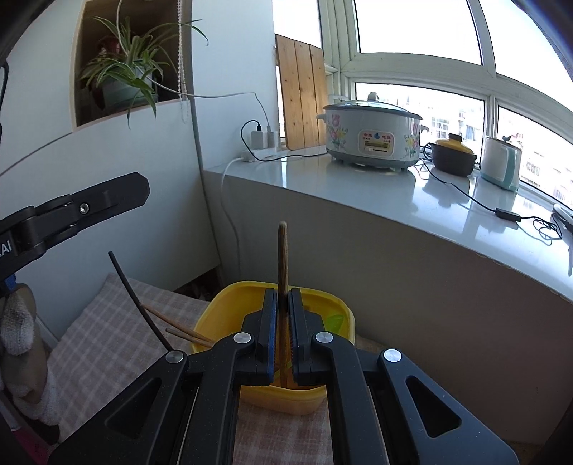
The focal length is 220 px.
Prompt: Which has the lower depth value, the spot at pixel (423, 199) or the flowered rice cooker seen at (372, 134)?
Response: The spot at pixel (423, 199).

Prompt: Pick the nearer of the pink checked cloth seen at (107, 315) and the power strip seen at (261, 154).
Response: The pink checked cloth.

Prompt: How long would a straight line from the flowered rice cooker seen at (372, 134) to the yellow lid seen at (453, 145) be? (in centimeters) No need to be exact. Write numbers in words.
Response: Thirty-one centimetres.

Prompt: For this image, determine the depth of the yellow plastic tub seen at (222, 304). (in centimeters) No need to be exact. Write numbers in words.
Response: Twenty-two centimetres.

